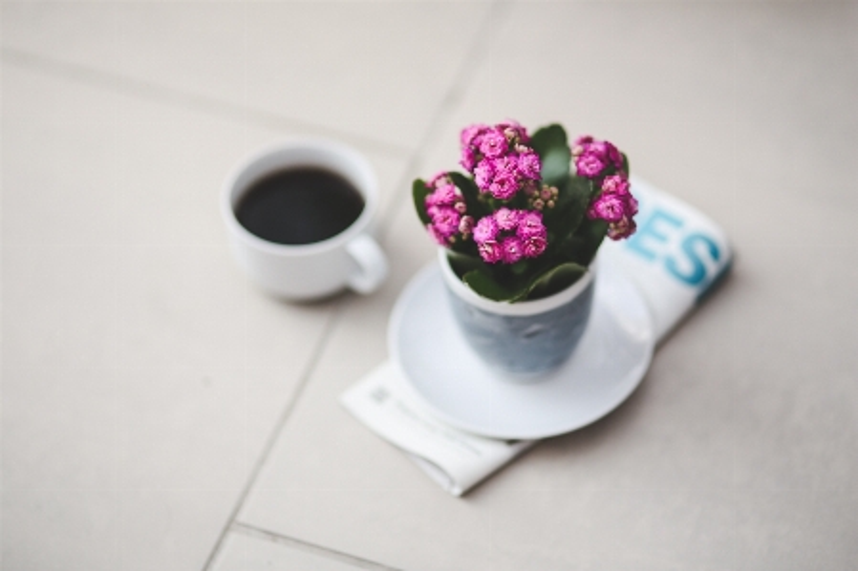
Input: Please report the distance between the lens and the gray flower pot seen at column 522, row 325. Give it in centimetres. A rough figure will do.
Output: 73
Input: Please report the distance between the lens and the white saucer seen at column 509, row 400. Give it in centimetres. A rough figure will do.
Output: 79
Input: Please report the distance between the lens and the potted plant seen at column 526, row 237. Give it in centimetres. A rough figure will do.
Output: 67
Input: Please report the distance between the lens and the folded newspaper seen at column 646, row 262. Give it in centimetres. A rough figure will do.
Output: 84
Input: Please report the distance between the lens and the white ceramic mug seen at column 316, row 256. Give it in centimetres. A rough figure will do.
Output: 81
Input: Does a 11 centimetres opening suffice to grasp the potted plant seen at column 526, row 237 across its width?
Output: no
